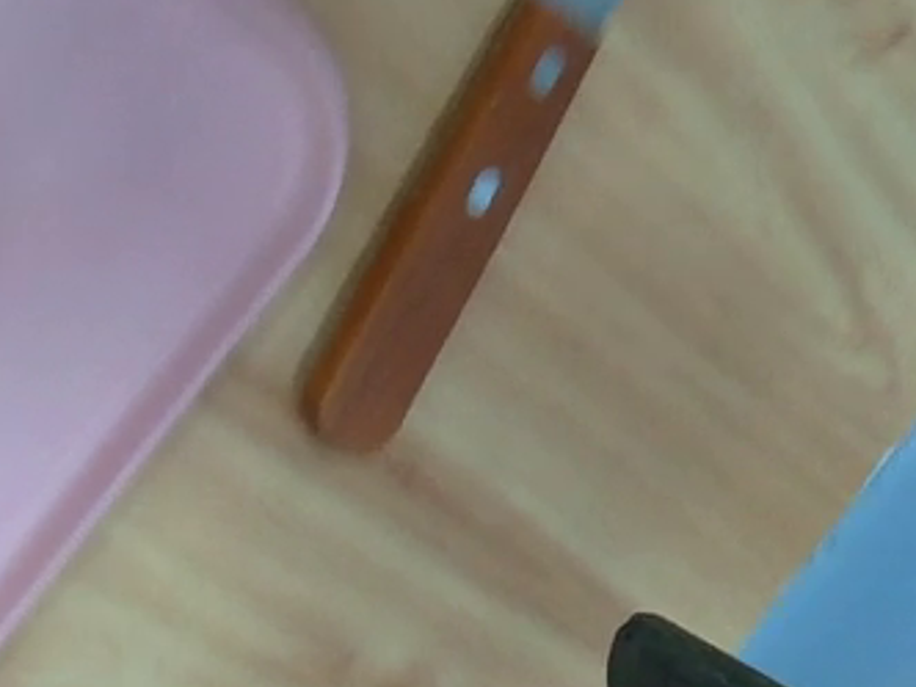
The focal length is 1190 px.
I need the width of the wooden handle.
=> 0.025 m
how long the wooden handle in real life
=> 0.111 m
